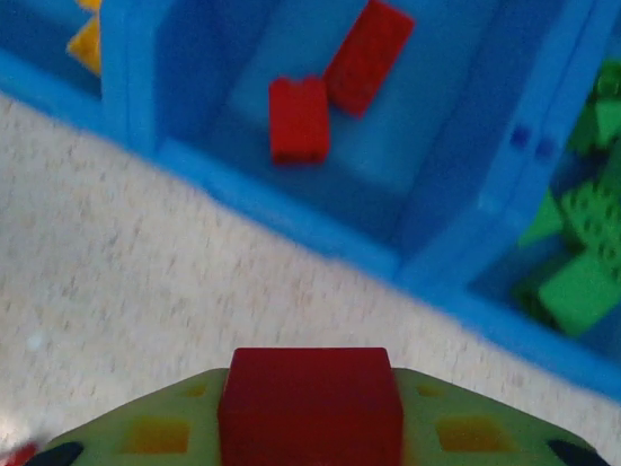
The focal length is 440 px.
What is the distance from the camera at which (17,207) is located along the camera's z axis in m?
0.255

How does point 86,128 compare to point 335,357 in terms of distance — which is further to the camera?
point 86,128

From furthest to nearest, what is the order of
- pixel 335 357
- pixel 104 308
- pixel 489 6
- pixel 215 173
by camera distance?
1. pixel 489 6
2. pixel 104 308
3. pixel 215 173
4. pixel 335 357

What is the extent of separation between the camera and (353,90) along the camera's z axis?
0.252m

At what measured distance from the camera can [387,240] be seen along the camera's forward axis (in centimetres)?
26.6

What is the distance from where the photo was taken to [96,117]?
209 millimetres

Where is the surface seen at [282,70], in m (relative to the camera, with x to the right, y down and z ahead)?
(-0.018, -0.101, 0.273)

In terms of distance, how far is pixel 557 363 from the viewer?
21.4cm

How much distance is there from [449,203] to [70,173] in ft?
0.706

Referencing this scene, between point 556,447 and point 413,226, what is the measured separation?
17.0 cm

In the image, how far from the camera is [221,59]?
0.228m

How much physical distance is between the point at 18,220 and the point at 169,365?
0.401 feet

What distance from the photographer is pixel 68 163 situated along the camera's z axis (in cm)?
26.0

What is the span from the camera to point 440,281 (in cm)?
19.8

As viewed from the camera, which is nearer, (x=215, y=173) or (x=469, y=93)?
(x=215, y=173)

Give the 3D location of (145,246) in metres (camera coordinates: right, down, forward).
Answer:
(-0.097, 0.008, 0.258)

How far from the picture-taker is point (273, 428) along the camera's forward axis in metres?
0.073

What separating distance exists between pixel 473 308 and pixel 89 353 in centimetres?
21.0

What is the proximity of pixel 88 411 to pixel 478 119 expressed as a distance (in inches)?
10.19

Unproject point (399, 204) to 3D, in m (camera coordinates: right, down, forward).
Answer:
(0.054, -0.017, 0.270)

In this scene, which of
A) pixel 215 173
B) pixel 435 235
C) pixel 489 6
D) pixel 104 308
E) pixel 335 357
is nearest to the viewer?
pixel 335 357

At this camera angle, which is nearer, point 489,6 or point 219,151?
point 219,151

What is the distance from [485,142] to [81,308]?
0.230 metres
